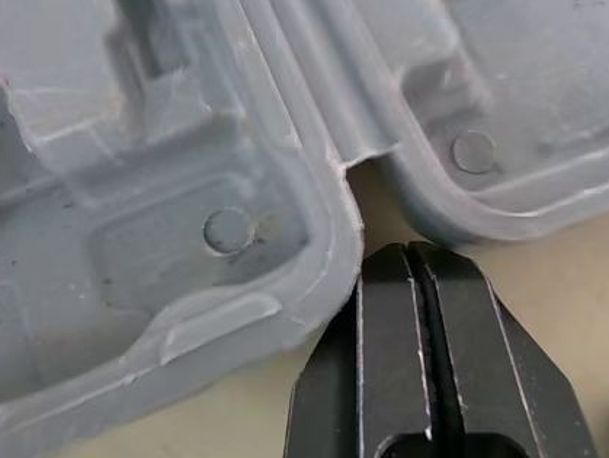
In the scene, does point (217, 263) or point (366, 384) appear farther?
point (217, 263)

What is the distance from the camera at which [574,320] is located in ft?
0.330

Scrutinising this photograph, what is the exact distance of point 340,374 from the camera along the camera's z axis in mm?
66

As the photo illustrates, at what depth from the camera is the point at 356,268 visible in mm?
73

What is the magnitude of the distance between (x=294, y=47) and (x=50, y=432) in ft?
0.195

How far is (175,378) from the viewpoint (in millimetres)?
70

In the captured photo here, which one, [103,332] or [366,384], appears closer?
[366,384]

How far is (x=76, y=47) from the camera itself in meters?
0.091

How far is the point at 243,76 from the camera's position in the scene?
3.29 inches

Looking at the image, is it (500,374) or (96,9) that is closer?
(500,374)

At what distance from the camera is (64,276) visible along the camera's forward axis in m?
0.094

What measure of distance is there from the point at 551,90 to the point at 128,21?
76 mm

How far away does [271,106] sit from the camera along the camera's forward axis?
0.266 feet

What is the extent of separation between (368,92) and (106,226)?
0.047 metres

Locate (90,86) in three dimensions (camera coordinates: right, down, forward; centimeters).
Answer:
(-3.2, -2.2, 8.9)

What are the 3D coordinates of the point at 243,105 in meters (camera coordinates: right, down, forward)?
(-0.009, -0.019, 0.087)

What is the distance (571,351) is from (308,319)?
5.7 cm

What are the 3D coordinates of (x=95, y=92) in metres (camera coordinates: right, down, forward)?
(-0.032, -0.021, 0.089)

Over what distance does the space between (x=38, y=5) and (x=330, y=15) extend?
1.82 inches

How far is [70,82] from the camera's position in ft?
0.293

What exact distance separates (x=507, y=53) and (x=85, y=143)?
0.075m
